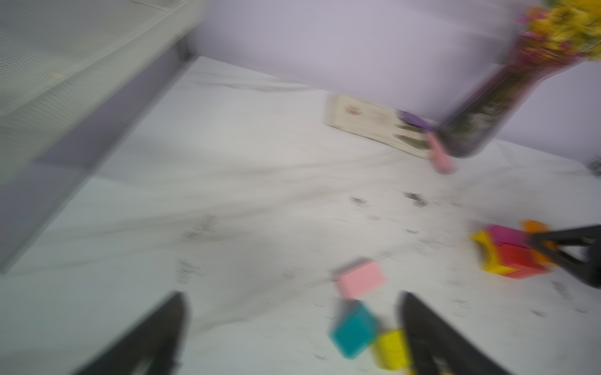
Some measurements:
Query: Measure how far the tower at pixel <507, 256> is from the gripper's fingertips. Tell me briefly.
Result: 38.6 cm away.
